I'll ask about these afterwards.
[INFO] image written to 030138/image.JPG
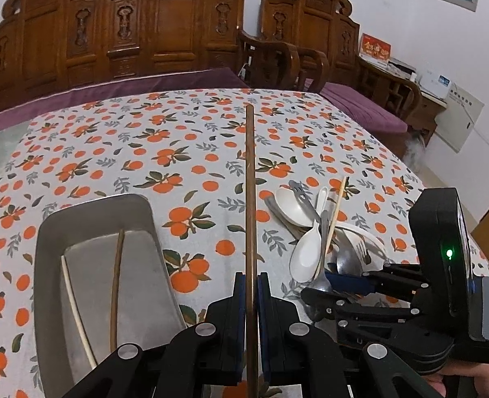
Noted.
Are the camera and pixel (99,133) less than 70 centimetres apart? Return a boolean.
true
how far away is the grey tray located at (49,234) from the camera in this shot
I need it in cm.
Along the camera's viewing axis, the grey tray located at (49,234) is 19.5 centimetres out.
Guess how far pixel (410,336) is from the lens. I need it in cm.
The depth of pixel (410,336) is 11.3 centimetres.
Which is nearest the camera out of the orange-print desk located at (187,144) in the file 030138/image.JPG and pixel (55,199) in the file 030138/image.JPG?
When the orange-print desk located at (187,144) in the file 030138/image.JPG and pixel (55,199) in the file 030138/image.JPG are compared by distance to the camera, the closer is pixel (55,199) in the file 030138/image.JPG.
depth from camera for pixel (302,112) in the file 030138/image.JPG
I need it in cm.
The camera's distance to pixel (302,112) in the file 030138/image.JPG comes out to 60.2 centimetres.
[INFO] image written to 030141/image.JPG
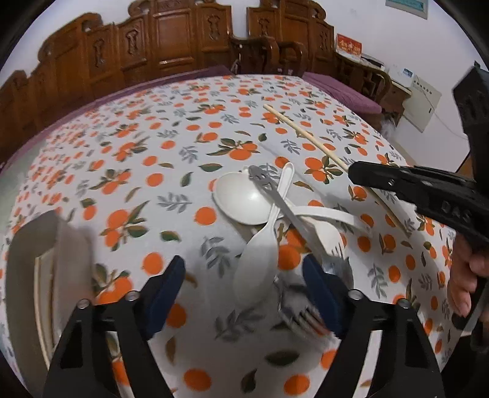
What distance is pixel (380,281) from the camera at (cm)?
Looking through the camera, pixel (380,281) is about 14.4 centimetres away.
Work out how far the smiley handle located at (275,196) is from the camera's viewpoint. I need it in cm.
The camera is separated from the smiley handle located at (275,196) by 18.1 centimetres.
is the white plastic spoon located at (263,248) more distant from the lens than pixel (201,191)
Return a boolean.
false
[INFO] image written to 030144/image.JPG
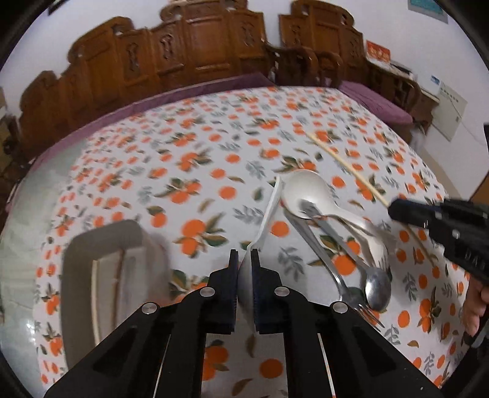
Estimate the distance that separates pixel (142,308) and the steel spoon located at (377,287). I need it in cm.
Taking depth into account, pixel (142,308) and the steel spoon located at (377,287) are 20.4 centimetres apart.
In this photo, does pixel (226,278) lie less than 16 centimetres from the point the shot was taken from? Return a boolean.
true
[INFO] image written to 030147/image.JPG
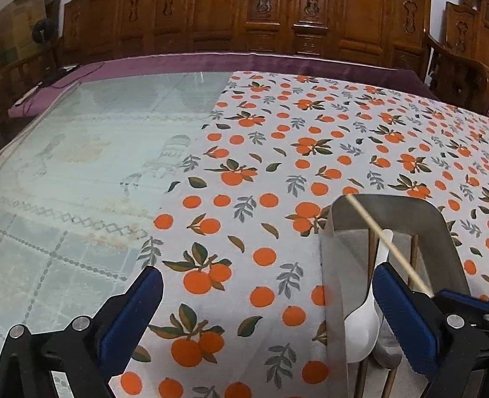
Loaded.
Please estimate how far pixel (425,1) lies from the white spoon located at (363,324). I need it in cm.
Pixel (425,1) and the white spoon located at (363,324) are 143.4 centimetres apart.
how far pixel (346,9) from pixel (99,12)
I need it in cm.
The vector from pixel (346,9) to pixel (99,12) has a length of 135.4 centimetres.
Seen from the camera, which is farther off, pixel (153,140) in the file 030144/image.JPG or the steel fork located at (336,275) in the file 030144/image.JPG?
Between pixel (153,140) in the file 030144/image.JPG and the steel fork located at (336,275) in the file 030144/image.JPG, the more distant from the lens is pixel (153,140) in the file 030144/image.JPG.
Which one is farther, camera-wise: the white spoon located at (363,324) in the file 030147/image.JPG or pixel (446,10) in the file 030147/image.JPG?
Between pixel (446,10) in the file 030147/image.JPG and the white spoon located at (363,324) in the file 030147/image.JPG, the one that lies farther from the camera is pixel (446,10) in the file 030147/image.JPG.
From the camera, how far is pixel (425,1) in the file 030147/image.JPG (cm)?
From the lens, pixel (425,1) in the file 030147/image.JPG is about 77.1 centimetres away.
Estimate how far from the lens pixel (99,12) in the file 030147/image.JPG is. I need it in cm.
Pixel (99,12) in the file 030147/image.JPG lies at roughly 108.2 centimetres from the camera.
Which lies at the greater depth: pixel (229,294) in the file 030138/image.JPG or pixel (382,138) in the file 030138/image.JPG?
Of the pair pixel (229,294) in the file 030138/image.JPG and pixel (382,138) in the file 030138/image.JPG, the one farther out is pixel (382,138) in the file 030138/image.JPG.
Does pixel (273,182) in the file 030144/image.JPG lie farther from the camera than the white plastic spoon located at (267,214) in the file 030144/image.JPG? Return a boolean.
true
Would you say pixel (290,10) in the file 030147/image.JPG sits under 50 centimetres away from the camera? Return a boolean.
false
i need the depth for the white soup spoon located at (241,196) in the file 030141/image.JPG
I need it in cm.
The white soup spoon located at (241,196) in the file 030141/image.JPG lies at roughly 18.4 centimetres from the camera.
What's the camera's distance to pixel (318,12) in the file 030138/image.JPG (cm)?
The range from the camera to pixel (318,12) in the file 030138/image.JPG is 114.9 centimetres.
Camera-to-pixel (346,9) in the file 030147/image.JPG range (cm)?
The camera is separated from pixel (346,9) in the file 030147/image.JPG by 91.4 centimetres.
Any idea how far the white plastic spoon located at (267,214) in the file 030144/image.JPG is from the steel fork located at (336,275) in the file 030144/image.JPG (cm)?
The direct distance between the white plastic spoon located at (267,214) in the file 030144/image.JPG and the steel fork located at (336,275) in the file 030144/image.JPG works out to 10.3 centimetres.
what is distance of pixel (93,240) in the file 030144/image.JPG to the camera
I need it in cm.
Pixel (93,240) in the file 030144/image.JPG lies at roughly 16.3 centimetres from the camera.
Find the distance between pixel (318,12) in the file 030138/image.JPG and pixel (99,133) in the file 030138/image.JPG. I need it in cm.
Pixel (318,12) in the file 030138/image.JPG and pixel (99,133) in the file 030138/image.JPG are 142.6 centimetres apart.
